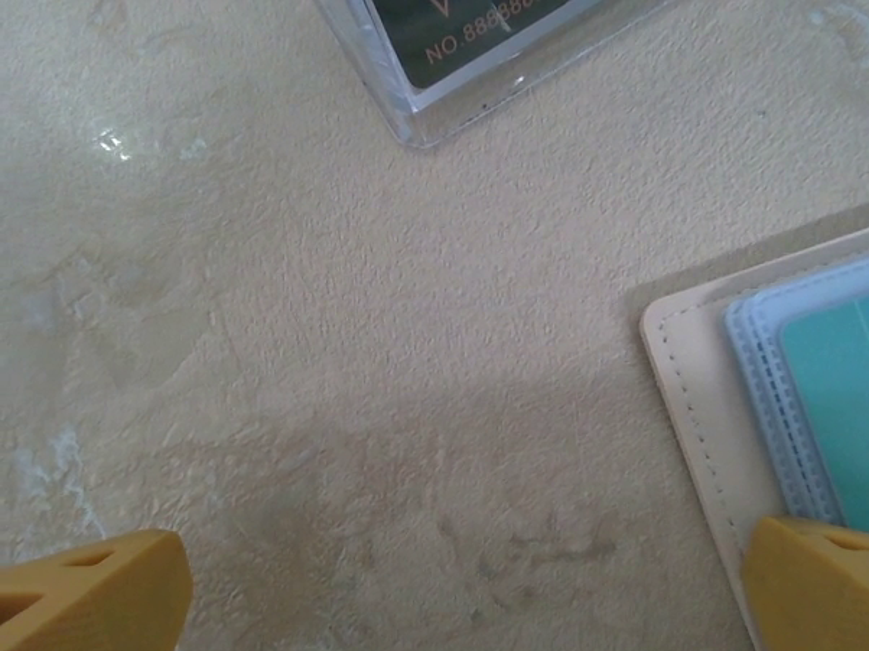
Input: Is the dark VIP card at (438, 36) positioned less than 170 millimeters from the arm's fingertips? Return JSON.
Output: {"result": true}
Input: Is the teal credit card at (855, 354) positioned less than 30 millimeters from the arm's fingertips? Return JSON.
Output: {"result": false}
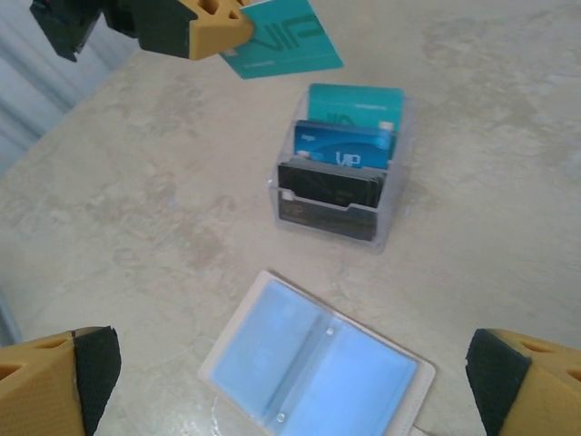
Input: Is the blue card at (343, 145) positioned less than 600 millimeters from the arm's fingertips? Return JSON.
Output: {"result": true}
Input: Is the teal credit card at (289, 43) positioned less than 80 millimeters from the arm's fingertips? Return JSON.
Output: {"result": false}
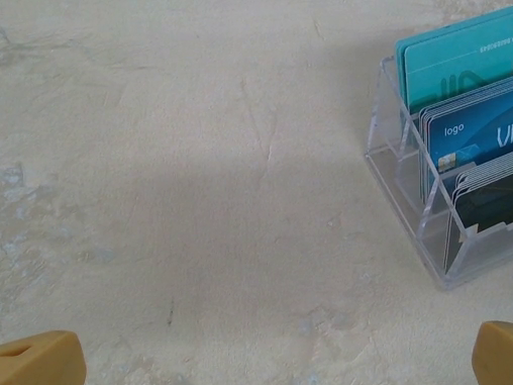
Input: Is the card holder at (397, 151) positioned less than 300 millimeters from the arm's fingertips? Return JSON.
Output: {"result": true}
Input: Is the teal credit card at (459, 61) positioned less than 100 millimeters from the arm's fingertips? Return JSON.
Output: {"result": false}
